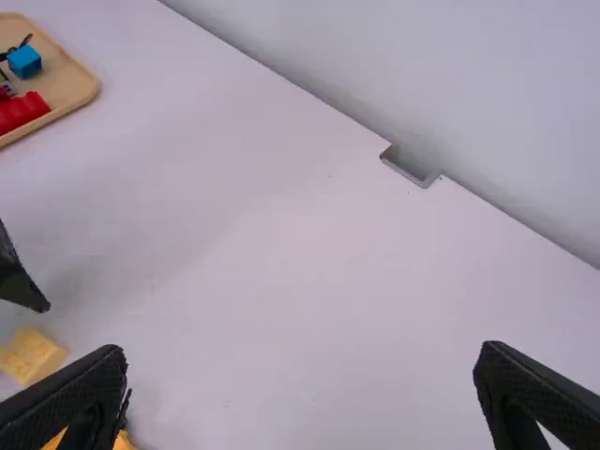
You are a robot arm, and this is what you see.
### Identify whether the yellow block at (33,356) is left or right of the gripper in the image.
left

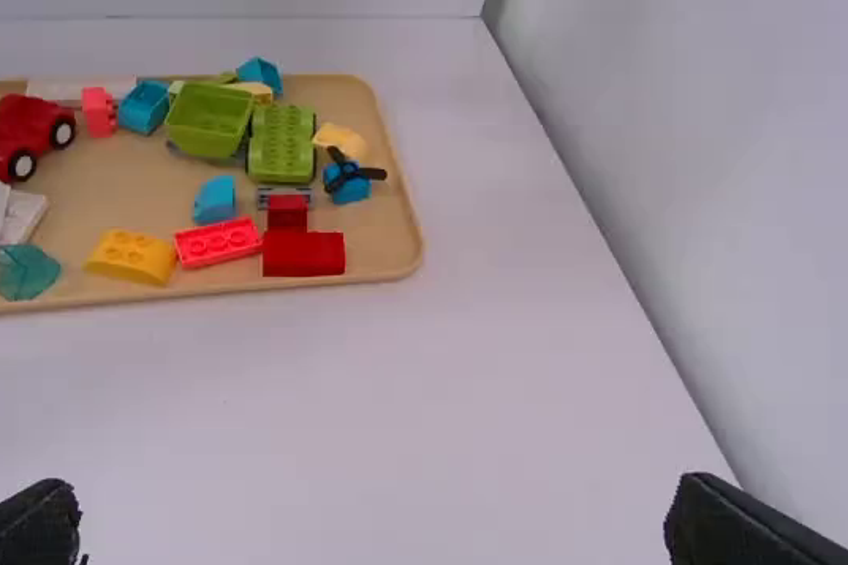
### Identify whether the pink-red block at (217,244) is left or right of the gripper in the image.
left

